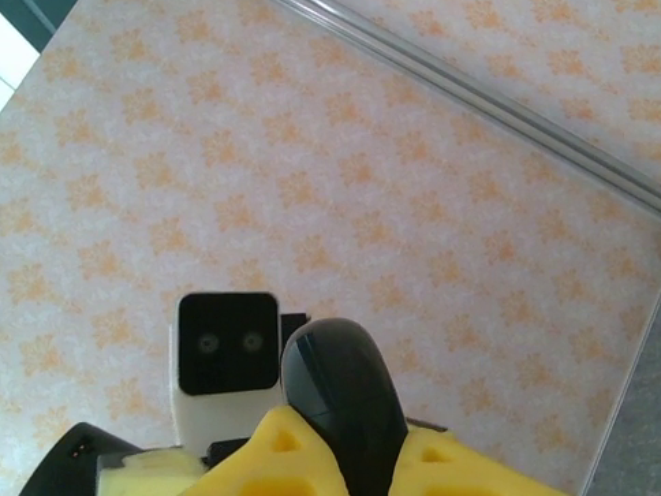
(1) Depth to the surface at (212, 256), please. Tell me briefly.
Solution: Seen from the camera, the surface at (212, 256) lies at a depth of 76.0 centimeters.
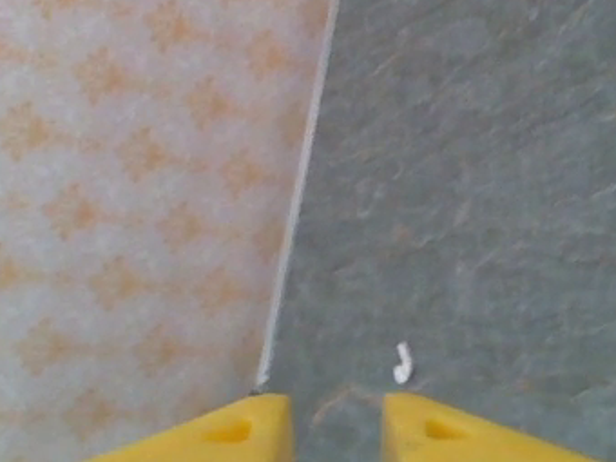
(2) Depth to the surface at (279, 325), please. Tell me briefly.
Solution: Seen from the camera, the surface at (279, 325) lies at a depth of 79.3 centimeters.
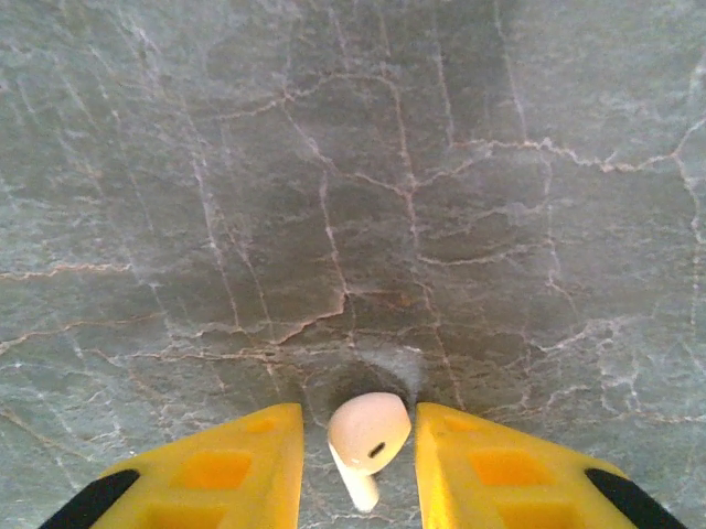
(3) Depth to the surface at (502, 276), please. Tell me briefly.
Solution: Seen from the camera, the surface at (502, 276) lies at a depth of 7.6 centimeters.
